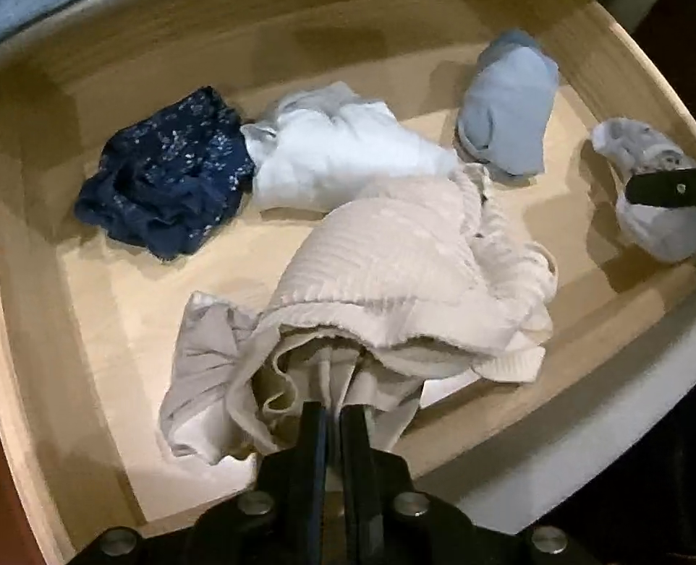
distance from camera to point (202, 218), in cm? It's 21.3 cm away.
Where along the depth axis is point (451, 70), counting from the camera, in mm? Estimated at 295 mm.
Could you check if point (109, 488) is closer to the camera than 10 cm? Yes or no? no
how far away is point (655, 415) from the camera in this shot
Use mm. I'd estimate 112 mm.
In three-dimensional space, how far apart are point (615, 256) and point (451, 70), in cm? My estimate is 17.6 cm.
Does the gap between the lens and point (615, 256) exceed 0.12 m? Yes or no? yes
